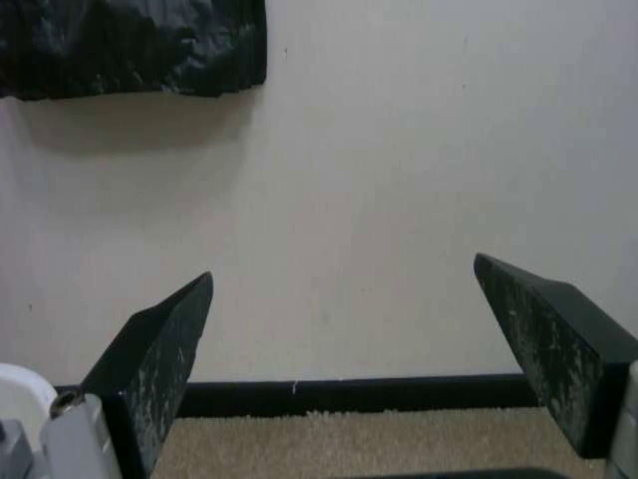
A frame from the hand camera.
Depth-wise, of point (546, 267) and point (244, 184), the nearer is point (244, 184).
The estimated depth of point (454, 169) from the camera is 471 mm.
Of point (455, 75) and point (559, 262), the one sitting further away is point (559, 262).
Relative to the camera, point (581, 368) sits at a depth of 75 mm.
Looking through the camera, point (563, 259) is about 534 mm away.
Point (563, 259) and point (455, 75) are 312 mm apart.
